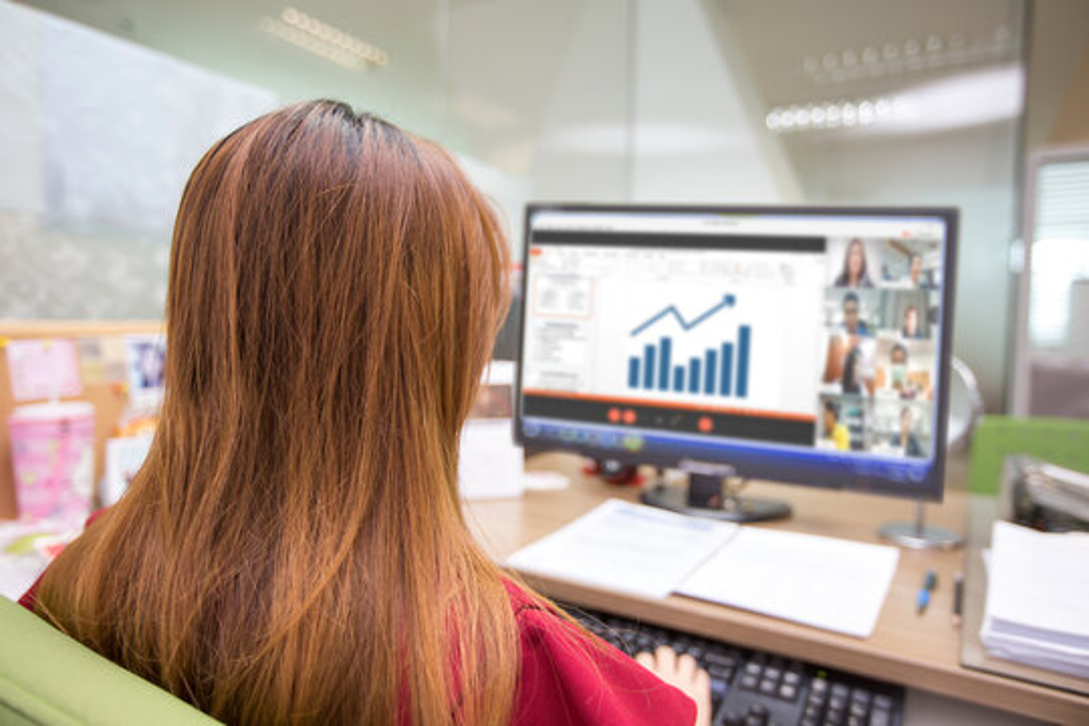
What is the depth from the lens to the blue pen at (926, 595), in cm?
81.3
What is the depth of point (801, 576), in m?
0.84
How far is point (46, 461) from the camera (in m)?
0.99
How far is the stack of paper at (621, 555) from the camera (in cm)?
93.3
